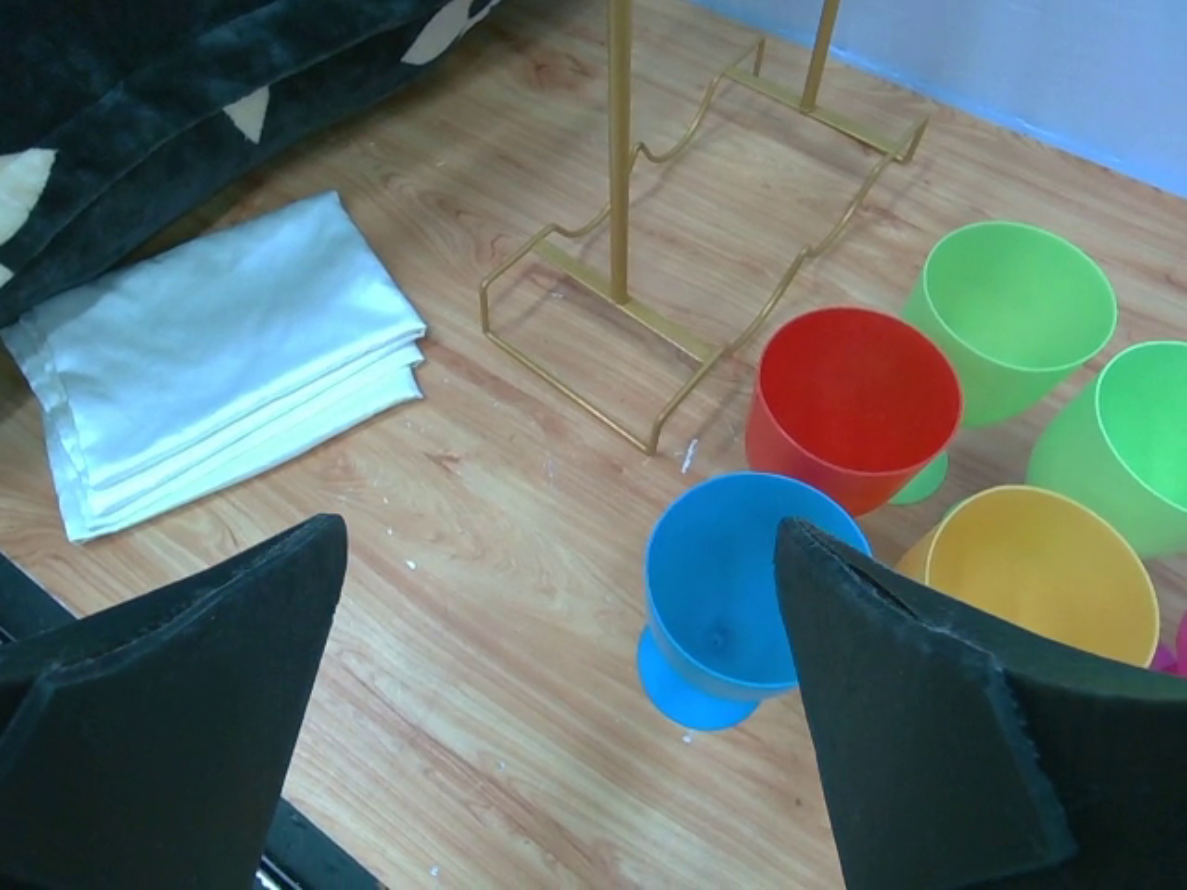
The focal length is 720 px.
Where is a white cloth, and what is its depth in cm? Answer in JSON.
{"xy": [199, 366], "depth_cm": 48.3}
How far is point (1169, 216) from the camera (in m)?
0.553
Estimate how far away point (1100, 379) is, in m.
0.296
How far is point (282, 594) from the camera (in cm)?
12.0
